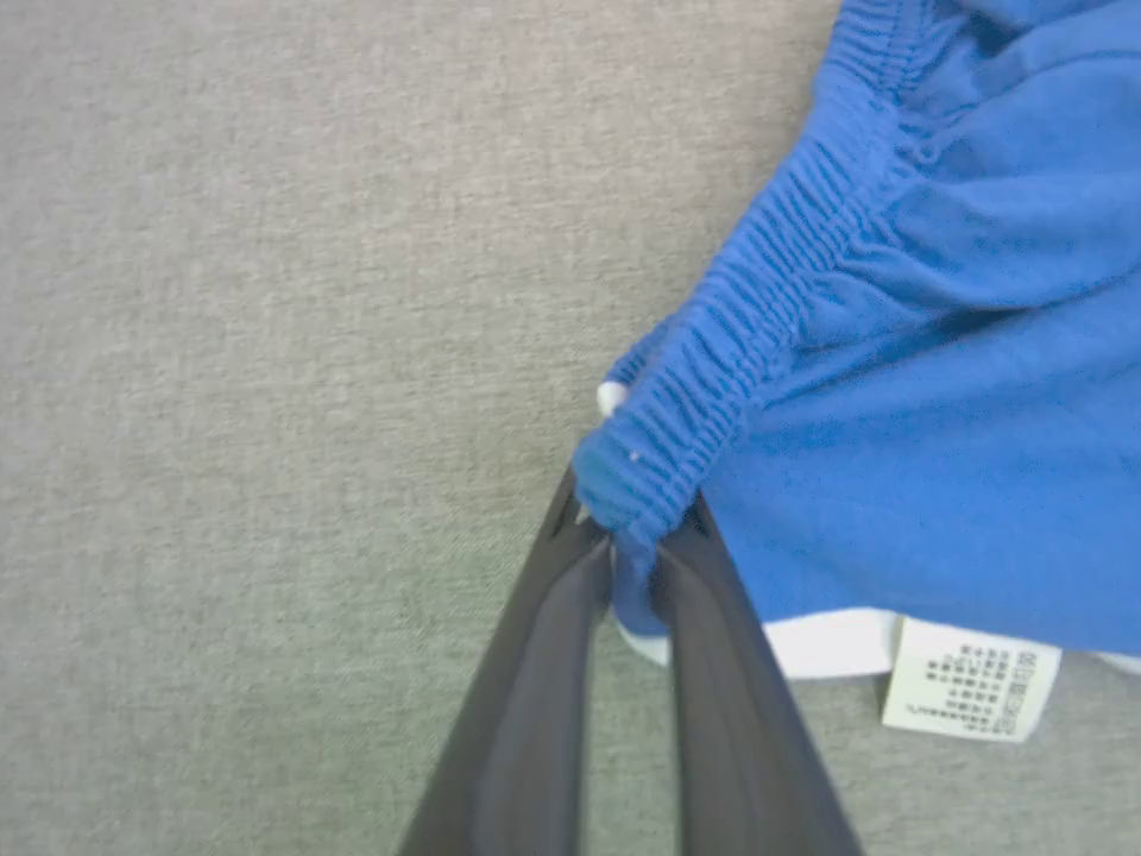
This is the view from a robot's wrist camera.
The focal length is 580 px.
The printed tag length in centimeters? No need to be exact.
3 cm.

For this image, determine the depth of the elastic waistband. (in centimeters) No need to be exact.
11 cm.

